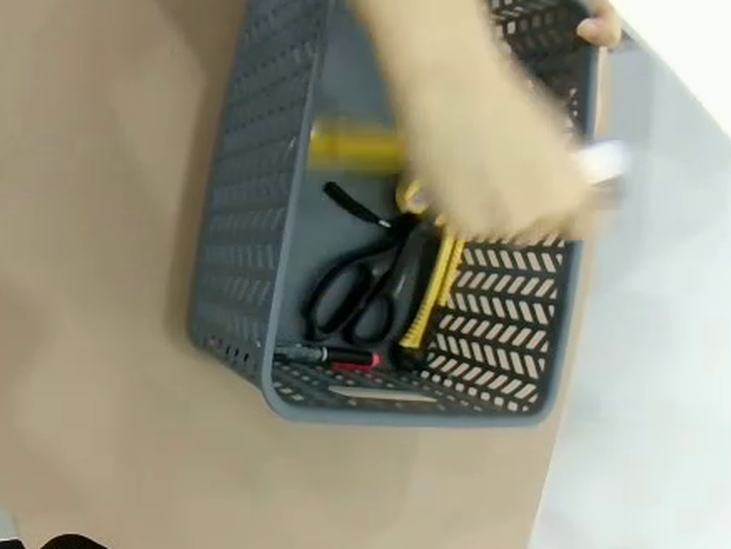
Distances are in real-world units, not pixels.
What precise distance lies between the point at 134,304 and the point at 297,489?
0.522ft

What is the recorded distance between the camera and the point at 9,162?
0.34 metres

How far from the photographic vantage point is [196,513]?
36.6cm

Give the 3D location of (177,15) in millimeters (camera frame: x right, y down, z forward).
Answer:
(-116, -169, 352)

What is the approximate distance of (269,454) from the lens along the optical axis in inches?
14.57

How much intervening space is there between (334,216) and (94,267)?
157mm

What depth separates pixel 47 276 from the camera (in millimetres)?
348

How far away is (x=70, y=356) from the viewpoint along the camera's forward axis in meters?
0.35

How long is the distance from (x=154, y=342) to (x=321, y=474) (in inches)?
5.38

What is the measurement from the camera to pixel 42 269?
1.140ft

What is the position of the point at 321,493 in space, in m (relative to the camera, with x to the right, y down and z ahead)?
(-0.027, 0.142, 0.376)

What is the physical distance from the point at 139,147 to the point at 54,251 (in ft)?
0.28

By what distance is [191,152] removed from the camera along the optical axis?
1.175 feet

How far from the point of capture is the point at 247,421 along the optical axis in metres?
0.37

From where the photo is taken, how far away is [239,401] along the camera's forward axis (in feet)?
1.20

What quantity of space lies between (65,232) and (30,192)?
37 millimetres

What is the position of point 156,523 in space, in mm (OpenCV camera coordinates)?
(-139, 165, 363)

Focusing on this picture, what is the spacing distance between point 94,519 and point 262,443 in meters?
0.13
